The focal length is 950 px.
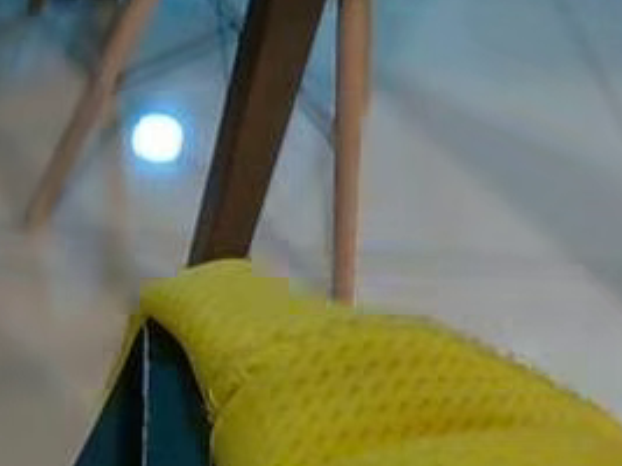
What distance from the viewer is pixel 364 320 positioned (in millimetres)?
80

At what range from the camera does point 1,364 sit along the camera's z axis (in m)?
0.931

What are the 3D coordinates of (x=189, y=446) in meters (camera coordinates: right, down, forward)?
(-0.010, 0.017, 0.076)

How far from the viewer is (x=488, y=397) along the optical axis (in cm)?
7.4

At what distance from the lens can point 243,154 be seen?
0.760 m

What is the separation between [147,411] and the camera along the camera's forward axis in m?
0.078

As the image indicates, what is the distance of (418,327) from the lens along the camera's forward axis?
0.080 m

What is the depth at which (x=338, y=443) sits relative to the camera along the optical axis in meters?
0.071

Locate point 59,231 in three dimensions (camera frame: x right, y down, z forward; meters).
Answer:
(-0.288, -0.001, 1.055)

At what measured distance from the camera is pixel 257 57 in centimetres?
69.3

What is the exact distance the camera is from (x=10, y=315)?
0.969 metres

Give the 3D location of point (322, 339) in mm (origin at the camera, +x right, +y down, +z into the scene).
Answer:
(1, 8, 78)
